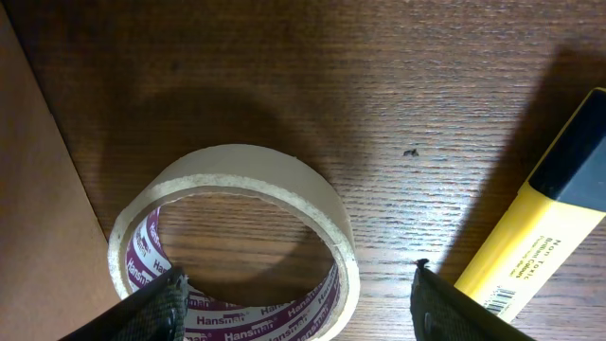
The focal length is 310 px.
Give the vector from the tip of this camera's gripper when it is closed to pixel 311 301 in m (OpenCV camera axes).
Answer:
(0.005, 0.024, 0.042)

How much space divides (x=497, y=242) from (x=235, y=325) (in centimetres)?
11.5

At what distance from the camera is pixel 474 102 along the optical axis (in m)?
0.103

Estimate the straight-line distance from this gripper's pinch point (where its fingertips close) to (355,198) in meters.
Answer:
0.041

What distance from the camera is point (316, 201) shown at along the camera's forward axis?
97 millimetres

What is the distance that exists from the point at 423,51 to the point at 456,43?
1.0 cm

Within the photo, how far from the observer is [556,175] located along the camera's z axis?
97 mm

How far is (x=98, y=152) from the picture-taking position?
0.384 ft

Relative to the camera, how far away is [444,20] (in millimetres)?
93

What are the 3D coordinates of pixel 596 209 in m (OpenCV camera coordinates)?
(0.095, 0.013, 0.098)

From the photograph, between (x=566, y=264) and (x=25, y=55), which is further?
(x=566, y=264)

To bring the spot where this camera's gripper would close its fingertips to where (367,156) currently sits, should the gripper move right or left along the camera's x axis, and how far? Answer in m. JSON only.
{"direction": "right", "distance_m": 0.025}

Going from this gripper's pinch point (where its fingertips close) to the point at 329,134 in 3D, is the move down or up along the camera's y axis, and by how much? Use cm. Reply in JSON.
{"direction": "up", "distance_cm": 4.7}

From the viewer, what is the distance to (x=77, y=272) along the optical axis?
0.392ft

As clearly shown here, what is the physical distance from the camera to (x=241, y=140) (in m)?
0.112

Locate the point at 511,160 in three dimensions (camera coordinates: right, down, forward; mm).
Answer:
(77, -3, 110)

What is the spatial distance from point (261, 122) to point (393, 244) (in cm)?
7.4

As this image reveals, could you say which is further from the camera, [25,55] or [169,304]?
[25,55]

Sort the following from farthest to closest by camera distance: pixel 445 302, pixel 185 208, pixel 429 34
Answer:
pixel 185 208, pixel 429 34, pixel 445 302

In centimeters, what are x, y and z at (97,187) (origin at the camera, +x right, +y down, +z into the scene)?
(-8.3, 0.7, 12.4)

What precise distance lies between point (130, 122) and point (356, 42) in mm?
84

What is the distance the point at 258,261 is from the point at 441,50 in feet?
0.357

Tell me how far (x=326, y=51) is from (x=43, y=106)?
10.2 centimetres

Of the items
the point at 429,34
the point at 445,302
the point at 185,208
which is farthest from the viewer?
the point at 185,208

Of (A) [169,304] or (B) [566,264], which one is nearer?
(A) [169,304]

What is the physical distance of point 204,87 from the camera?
0.105 meters

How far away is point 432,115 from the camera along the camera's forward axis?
10.5cm
